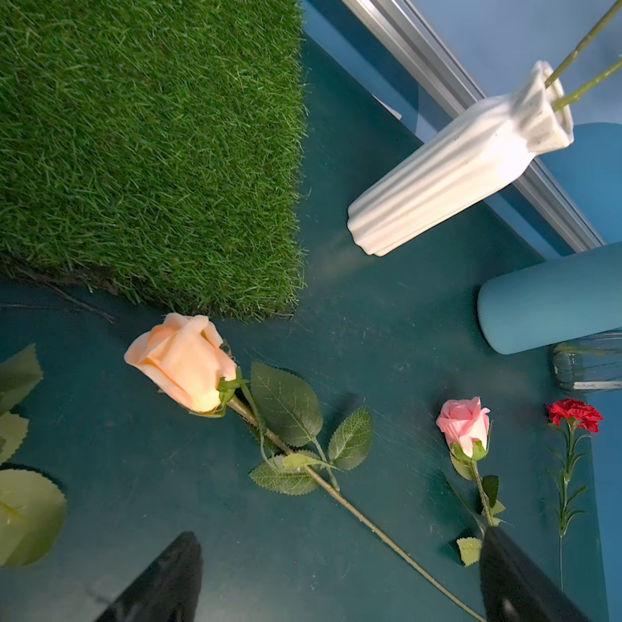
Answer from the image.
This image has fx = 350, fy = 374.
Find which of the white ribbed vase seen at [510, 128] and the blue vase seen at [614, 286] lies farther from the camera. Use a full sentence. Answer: Seen from the camera, of the white ribbed vase seen at [510, 128] and the blue vase seen at [614, 286] the further one is the blue vase.
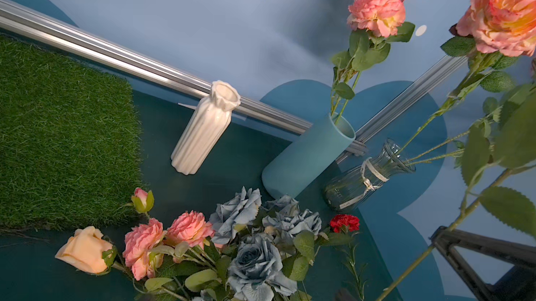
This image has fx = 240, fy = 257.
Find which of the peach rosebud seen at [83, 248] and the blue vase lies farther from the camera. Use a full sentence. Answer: Seen from the camera, of the peach rosebud seen at [83, 248] and the blue vase the further one is the blue vase.
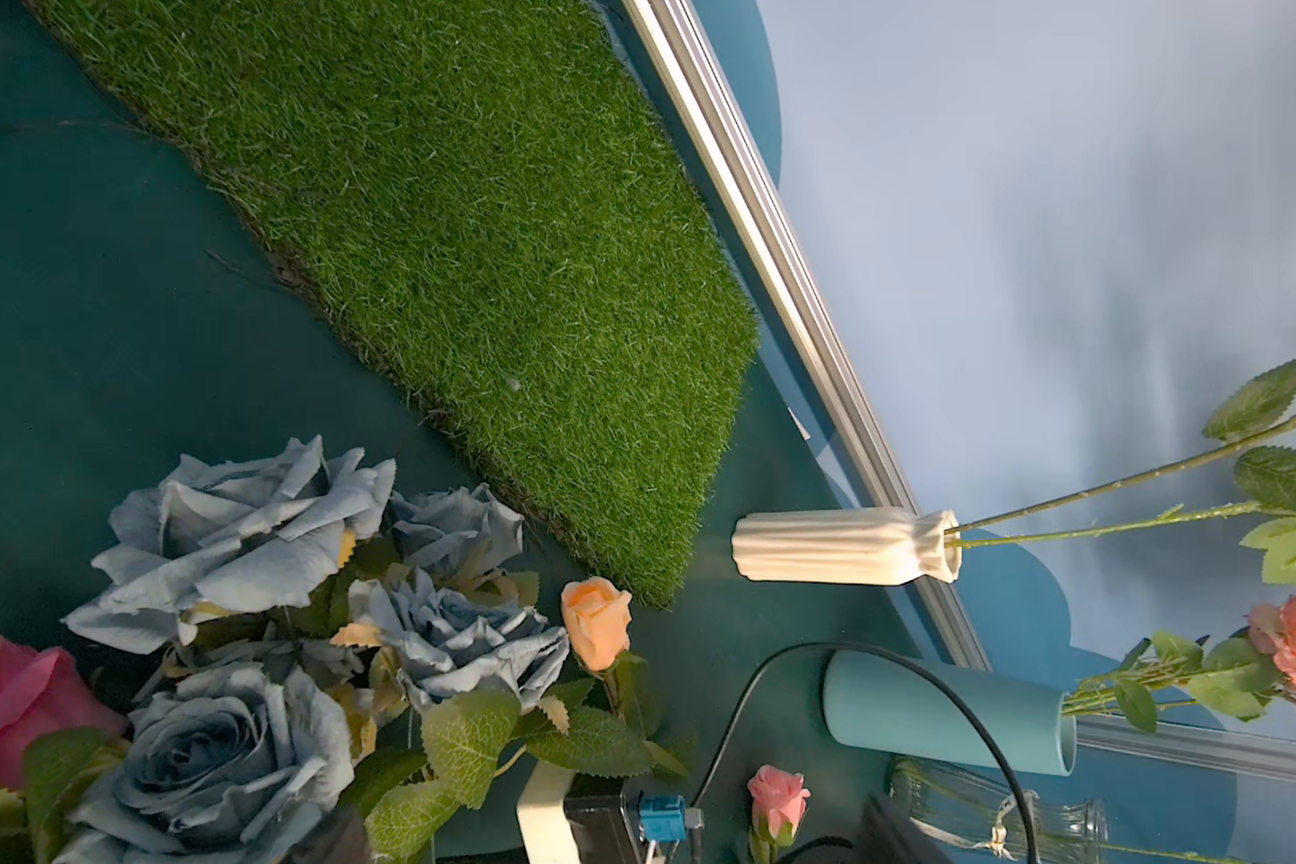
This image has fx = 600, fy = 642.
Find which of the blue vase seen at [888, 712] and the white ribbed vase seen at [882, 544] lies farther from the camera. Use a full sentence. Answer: Seen from the camera, of the blue vase seen at [888, 712] and the white ribbed vase seen at [882, 544] the further one is the blue vase.
